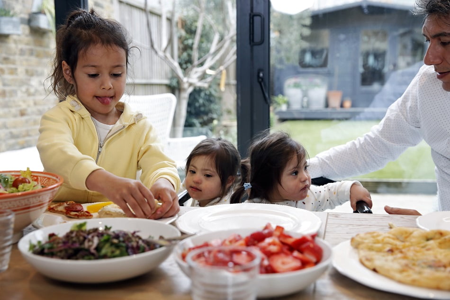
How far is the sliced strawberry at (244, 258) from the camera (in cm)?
72.1
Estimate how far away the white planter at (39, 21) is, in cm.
393.0
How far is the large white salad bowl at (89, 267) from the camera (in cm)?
84.8
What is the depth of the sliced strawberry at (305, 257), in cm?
83.9
